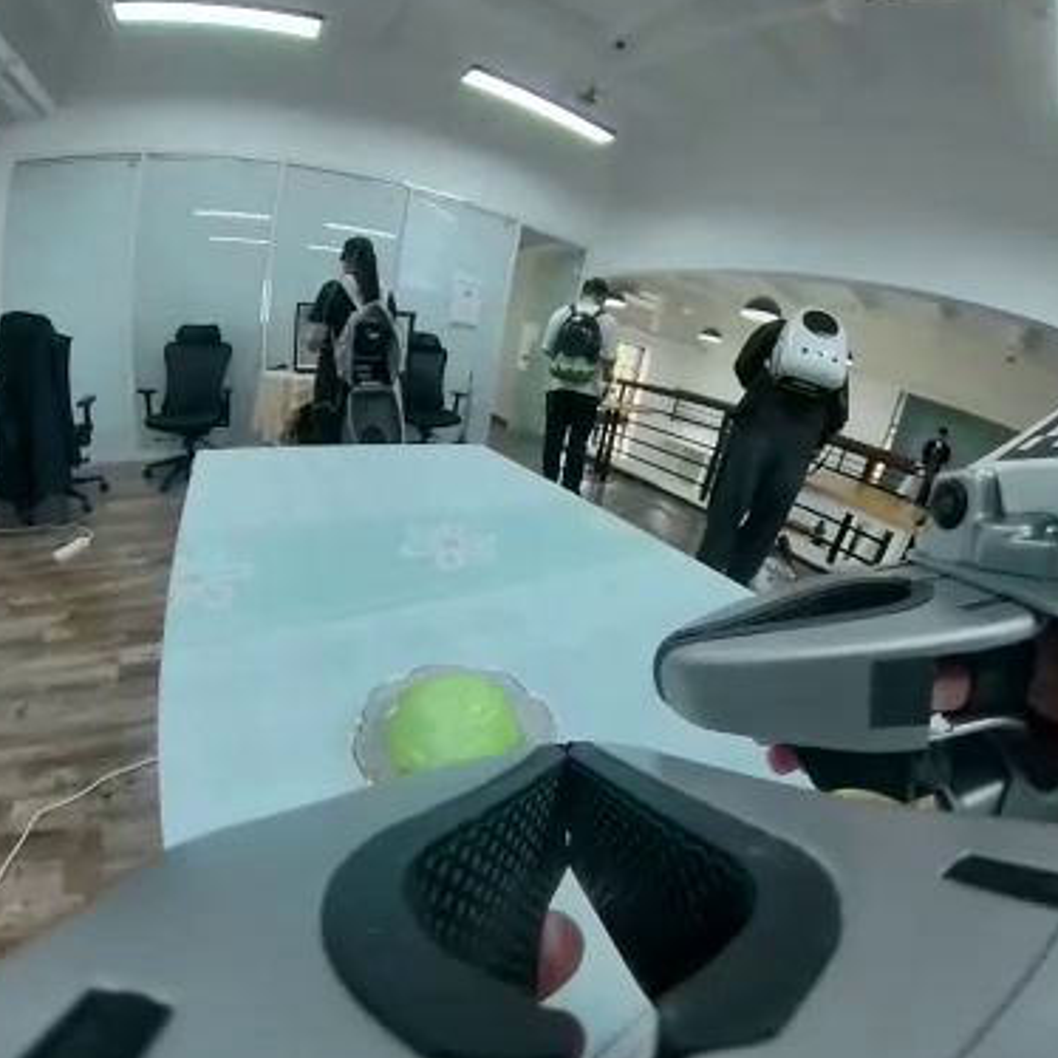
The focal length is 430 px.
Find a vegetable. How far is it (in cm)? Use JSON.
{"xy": [454, 722], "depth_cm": 28.6}
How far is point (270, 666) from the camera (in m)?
0.353
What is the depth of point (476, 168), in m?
3.148
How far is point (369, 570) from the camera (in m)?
0.538
